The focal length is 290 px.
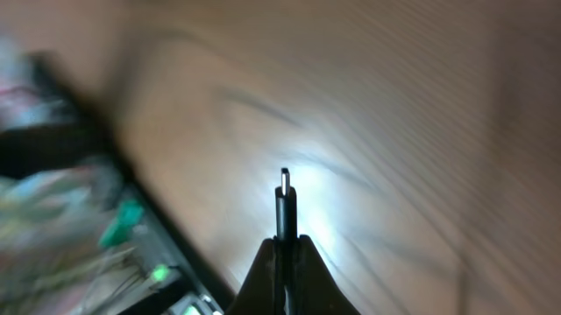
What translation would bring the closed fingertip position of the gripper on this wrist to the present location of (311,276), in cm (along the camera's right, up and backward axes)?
(0.8, 0.6, 2.7)

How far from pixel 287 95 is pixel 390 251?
159mm

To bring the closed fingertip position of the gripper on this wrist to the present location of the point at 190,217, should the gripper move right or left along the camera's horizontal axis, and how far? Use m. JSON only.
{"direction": "left", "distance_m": 0.103}

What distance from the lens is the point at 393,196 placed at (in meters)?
0.225

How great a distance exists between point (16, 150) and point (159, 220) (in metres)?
0.189

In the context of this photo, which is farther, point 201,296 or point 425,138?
point 201,296

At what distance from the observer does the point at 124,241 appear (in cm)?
38.0

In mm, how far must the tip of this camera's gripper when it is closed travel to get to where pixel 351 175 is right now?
159

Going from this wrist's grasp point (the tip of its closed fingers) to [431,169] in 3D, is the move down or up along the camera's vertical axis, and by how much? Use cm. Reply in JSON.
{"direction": "up", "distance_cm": 2.5}

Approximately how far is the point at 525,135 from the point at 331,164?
0.133 m

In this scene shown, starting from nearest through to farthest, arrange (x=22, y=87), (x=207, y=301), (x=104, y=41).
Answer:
1. (x=207, y=301)
2. (x=104, y=41)
3. (x=22, y=87)

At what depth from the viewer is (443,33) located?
199 mm

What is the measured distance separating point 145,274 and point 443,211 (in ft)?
1.140

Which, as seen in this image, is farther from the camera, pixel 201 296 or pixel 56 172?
pixel 56 172

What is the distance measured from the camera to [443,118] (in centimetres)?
20.4

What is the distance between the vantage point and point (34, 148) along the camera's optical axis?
0.351 m

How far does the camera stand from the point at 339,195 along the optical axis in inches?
9.71

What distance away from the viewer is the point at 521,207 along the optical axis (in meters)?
0.187

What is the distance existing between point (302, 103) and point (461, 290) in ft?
0.626

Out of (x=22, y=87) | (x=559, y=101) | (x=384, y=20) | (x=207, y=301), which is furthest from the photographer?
(x=22, y=87)

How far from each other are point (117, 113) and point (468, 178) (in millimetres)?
408

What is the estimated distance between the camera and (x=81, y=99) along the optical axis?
425 mm

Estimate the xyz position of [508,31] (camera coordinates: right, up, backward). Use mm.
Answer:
(149, 81, -182)

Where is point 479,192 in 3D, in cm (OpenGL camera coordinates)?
(14.1, -2.5, -19.8)

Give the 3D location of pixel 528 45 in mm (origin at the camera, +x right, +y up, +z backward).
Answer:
(158, 70, -178)

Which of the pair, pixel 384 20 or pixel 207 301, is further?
pixel 207 301

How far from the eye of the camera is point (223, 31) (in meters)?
0.288
